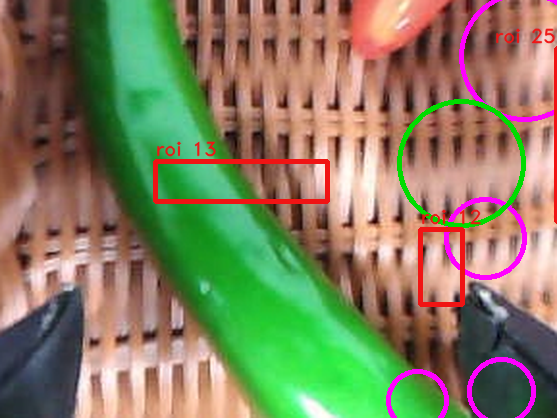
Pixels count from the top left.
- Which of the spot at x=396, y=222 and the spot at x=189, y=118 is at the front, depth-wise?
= spot at x=189, y=118
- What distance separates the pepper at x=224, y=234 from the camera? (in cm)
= 15.7
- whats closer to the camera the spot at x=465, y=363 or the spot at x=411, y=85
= spot at x=465, y=363
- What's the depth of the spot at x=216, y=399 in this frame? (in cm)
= 18.4
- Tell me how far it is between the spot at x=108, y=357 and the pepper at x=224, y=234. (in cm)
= 4.2
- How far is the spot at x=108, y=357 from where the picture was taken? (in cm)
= 17.9
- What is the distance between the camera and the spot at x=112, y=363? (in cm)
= 18.0
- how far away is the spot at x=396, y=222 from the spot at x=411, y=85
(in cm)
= 3.0
